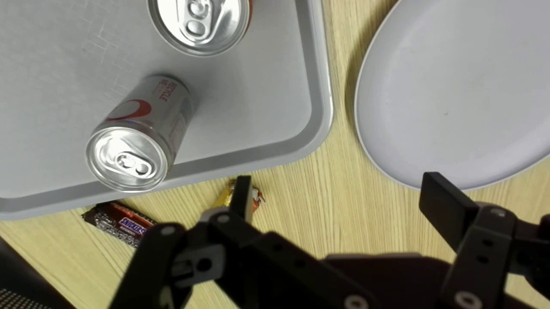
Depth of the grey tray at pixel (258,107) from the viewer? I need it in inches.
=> 12.4 in
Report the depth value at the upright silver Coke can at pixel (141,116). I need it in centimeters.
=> 21.7 cm
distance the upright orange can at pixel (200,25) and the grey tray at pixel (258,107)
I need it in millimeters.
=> 142 mm
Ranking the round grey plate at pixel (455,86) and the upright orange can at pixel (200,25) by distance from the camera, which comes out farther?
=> The round grey plate
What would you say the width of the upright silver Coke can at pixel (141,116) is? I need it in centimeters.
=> 5.6 cm
